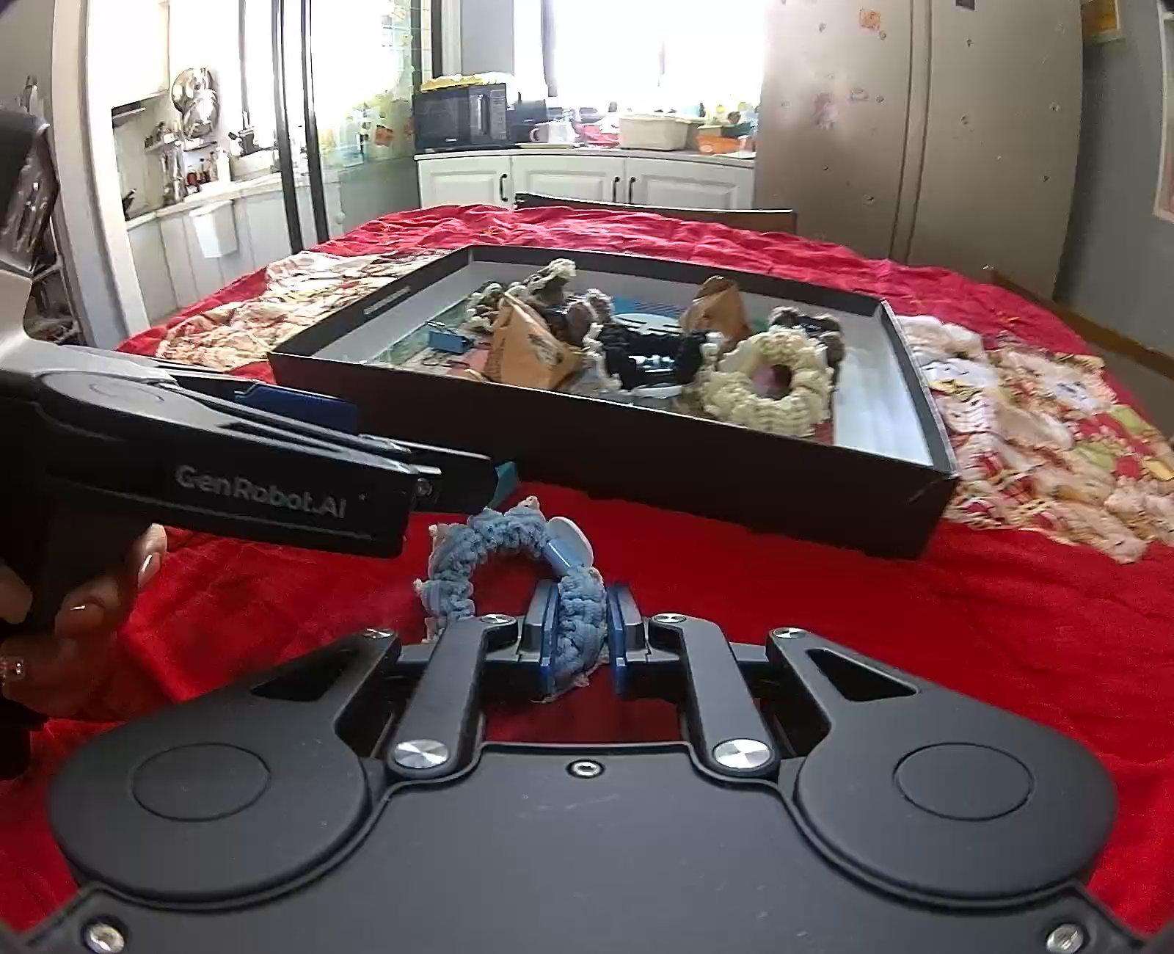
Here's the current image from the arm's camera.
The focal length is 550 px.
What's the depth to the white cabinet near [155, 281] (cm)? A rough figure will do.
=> 274 cm
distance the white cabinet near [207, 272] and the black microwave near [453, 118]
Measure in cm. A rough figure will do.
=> 192 cm
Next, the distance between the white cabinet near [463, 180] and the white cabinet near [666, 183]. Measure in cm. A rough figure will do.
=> 83 cm
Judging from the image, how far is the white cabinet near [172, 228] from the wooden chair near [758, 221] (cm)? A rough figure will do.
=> 361 cm
